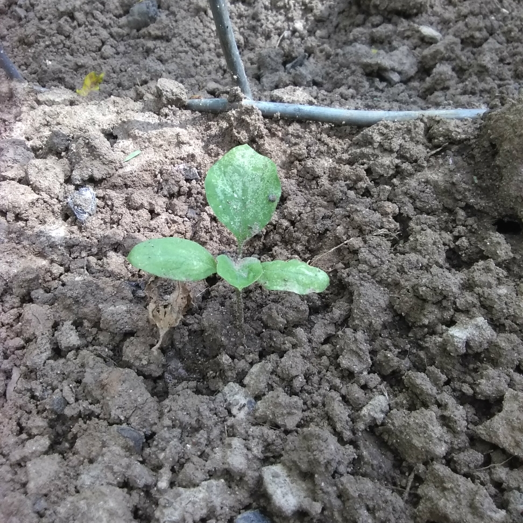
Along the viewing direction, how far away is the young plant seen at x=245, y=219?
The young plant seen at x=245, y=219 sits about 363mm away.
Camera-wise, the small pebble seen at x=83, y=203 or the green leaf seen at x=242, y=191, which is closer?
The green leaf is nearer the lens.
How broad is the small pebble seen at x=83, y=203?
It measures about 22mm.
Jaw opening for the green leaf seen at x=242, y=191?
Probably around 46mm.
